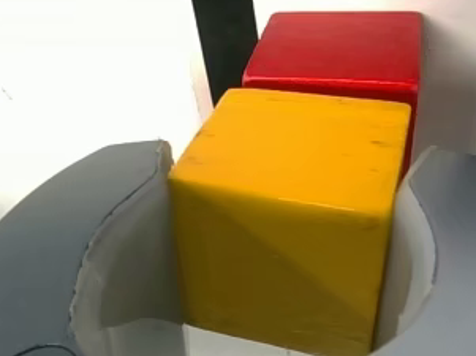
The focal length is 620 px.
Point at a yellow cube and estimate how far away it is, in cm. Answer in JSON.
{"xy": [283, 184], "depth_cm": 10.4}
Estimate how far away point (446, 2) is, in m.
0.16
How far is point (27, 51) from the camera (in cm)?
21.1
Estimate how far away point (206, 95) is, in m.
0.20
